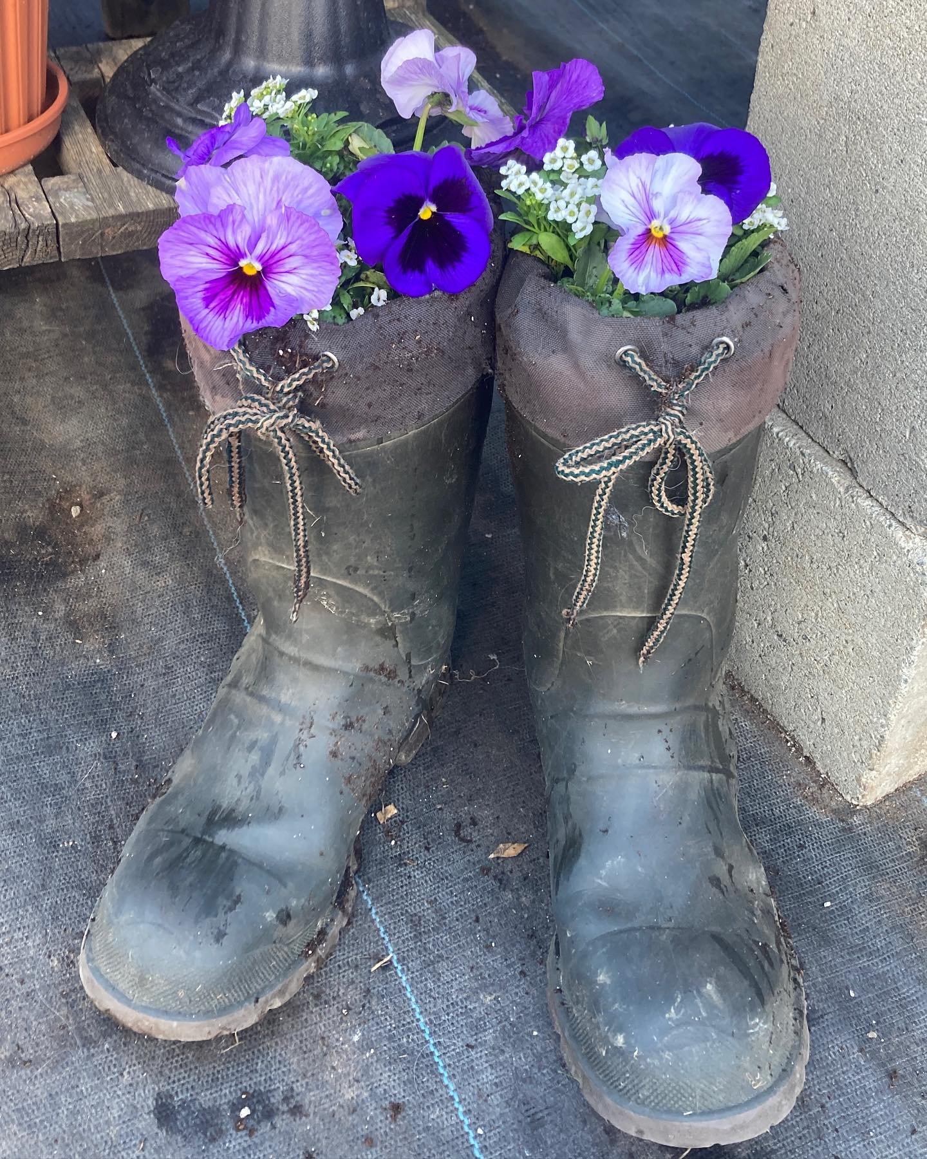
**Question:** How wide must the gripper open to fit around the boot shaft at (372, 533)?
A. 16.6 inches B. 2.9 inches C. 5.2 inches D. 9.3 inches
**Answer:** C

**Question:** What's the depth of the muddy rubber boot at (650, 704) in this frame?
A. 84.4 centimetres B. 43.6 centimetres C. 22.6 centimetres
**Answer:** A

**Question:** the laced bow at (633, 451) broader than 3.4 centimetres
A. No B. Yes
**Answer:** B

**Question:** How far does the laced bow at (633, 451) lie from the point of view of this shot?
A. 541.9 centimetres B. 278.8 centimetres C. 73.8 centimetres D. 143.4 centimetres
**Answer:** C

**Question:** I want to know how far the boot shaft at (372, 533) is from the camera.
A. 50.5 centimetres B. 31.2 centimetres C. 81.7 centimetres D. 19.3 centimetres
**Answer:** C

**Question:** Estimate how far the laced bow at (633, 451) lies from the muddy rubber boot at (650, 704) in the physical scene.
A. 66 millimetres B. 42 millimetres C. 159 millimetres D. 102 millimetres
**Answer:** C

